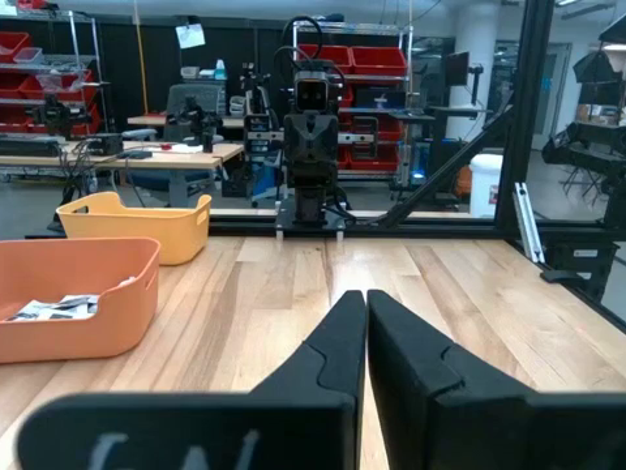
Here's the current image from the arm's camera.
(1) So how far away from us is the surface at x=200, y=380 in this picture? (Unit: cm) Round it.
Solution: Maybe 38 cm.
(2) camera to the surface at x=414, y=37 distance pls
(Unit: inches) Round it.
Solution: It's roughly 171 in from the lens.
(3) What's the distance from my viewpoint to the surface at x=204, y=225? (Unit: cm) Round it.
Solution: Roughly 68 cm from the viewpoint.
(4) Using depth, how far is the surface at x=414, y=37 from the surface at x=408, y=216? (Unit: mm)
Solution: It's about 4136 mm.
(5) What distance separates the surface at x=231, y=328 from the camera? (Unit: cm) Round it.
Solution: 47 cm or so.
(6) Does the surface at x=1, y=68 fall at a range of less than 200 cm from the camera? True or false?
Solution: false
